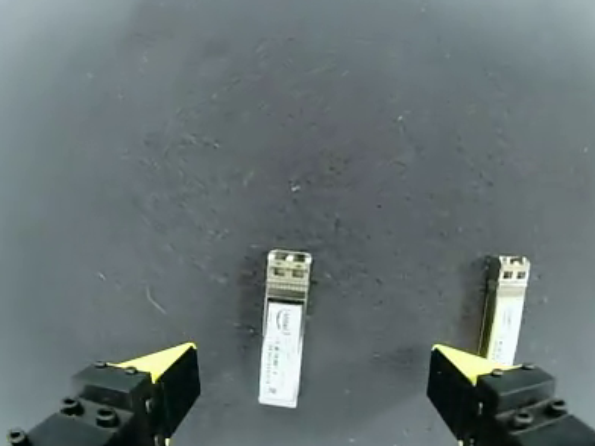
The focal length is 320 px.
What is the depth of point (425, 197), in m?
0.109
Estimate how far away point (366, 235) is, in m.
0.109
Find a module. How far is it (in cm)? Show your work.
Location: (284, 348)
Endpoints: (263, 327), (304, 330)
Size in the image = sqrt((304 - 263)**2 + (330 - 327)**2) = 41 px
Real size ~ 1.4 cm
Depth = focal length * real size / size in the image = 320 * 1.4 / 41 = 10.9 cm
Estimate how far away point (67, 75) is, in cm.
11.9
